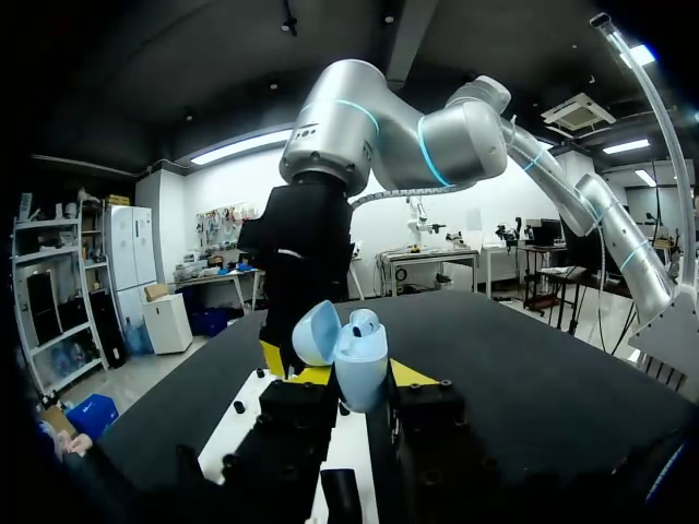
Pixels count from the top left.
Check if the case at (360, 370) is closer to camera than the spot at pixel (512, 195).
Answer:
Yes
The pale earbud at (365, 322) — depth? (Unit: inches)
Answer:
4.6 inches
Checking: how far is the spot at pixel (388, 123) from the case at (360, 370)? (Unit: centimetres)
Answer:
24.9 centimetres
